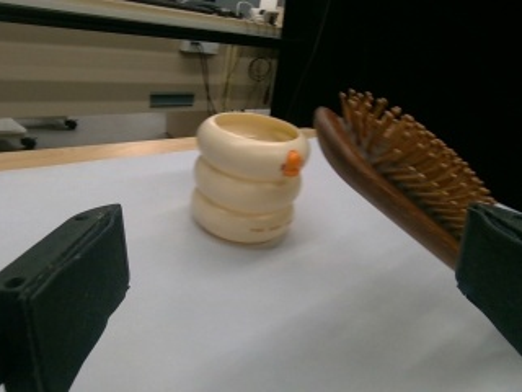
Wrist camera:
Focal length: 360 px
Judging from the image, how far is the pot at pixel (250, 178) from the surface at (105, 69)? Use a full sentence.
A straight line from the pot at pixel (250, 178) to the surface at (105, 69) would be 129.9 cm long.
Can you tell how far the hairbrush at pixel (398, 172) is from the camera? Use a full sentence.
Along the camera's viewing axis, the hairbrush at pixel (398, 172) is 18.7 cm out.
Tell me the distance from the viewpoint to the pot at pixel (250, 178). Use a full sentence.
The pot at pixel (250, 178) has a depth from the camera of 29.1 cm.
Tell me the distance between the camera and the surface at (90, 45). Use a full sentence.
Relative to the camera, the surface at (90, 45) sits at a depth of 127.0 cm.
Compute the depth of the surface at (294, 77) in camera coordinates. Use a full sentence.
The distance between the camera and the surface at (294, 77) comes out to 150.8 cm.
